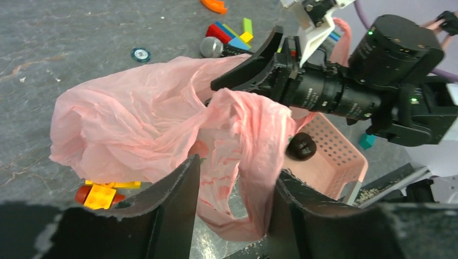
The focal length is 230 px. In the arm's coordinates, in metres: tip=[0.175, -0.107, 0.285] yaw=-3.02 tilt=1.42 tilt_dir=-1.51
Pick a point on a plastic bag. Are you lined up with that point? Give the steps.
Plastic bag: pixel (135, 124)
Where the gripper would land if lowered vertically: (229, 159)
Gap right in the image ≈ -0.065 m
Gap up in the image ≈ 0.064 m
Image right, in the arm's axes = (cos(yaw), sin(yaw)) = (cos(-3.02), sin(-3.02)) = (-0.993, -0.121)
Image up, in the arm's axes = (-sin(yaw), cos(yaw)) = (0.121, -0.993)
Move = gap right × image right + gap up × image up = -0.065 × (-0.993, -0.121) + 0.064 × (0.121, -0.993) = (0.072, -0.056) m
New position = tip + move = (0.175, -0.107) + (0.072, -0.056) = (0.247, -0.163) m
Length of the move = √(0.072² + (-0.056)²) = 0.091 m
Lined up (within 0.02 m)? 0.091 ≥ 0.02, so no
